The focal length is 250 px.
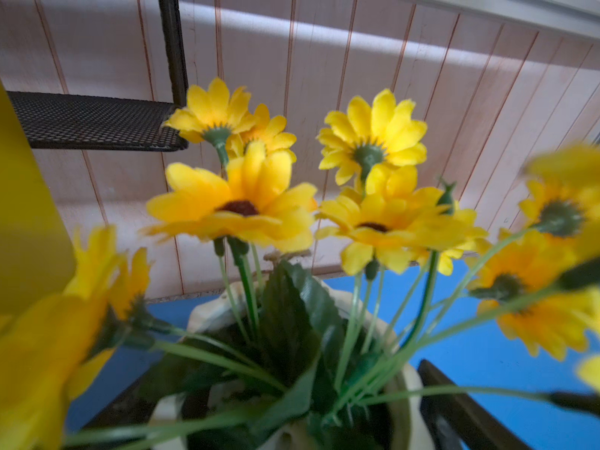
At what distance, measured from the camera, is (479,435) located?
0.218 feet

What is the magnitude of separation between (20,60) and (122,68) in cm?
7.4

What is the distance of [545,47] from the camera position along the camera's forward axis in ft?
1.211

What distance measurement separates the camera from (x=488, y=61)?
35.2 cm

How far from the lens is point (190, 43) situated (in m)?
0.235

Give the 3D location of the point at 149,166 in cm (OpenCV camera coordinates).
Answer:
(-16.8, -6.1, 27.3)

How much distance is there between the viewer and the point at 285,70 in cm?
27.5

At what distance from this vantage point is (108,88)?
23.2cm

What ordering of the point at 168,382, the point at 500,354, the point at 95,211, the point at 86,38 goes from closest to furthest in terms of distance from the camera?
1. the point at 168,382
2. the point at 500,354
3. the point at 86,38
4. the point at 95,211

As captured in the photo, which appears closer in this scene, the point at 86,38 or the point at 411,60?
the point at 86,38

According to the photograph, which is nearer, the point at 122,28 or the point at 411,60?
the point at 122,28

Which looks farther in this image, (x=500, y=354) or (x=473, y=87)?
(x=473, y=87)

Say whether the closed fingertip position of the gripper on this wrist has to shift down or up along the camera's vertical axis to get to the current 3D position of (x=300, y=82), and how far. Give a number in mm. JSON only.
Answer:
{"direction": "up", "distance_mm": 202}

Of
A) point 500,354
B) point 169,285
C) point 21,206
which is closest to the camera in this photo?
point 21,206

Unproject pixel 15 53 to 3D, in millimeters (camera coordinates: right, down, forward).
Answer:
(-235, -132, 200)

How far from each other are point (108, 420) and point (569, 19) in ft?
1.745

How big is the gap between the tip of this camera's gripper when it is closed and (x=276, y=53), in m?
0.278

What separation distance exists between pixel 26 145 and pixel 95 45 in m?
0.155

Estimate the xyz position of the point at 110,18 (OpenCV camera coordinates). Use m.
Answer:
(-0.162, -0.164, 0.210)

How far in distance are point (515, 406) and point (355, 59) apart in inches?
12.62

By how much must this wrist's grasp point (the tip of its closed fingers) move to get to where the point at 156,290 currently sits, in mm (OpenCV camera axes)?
(-203, 36, 257)

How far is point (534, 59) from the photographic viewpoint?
374mm

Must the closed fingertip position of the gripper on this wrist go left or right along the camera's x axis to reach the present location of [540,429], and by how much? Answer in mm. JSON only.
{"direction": "right", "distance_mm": 146}

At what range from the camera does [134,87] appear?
0.782 feet

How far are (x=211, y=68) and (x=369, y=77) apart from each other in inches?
7.14

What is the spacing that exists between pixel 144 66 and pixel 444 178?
440mm

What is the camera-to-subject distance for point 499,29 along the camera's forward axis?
0.334 meters
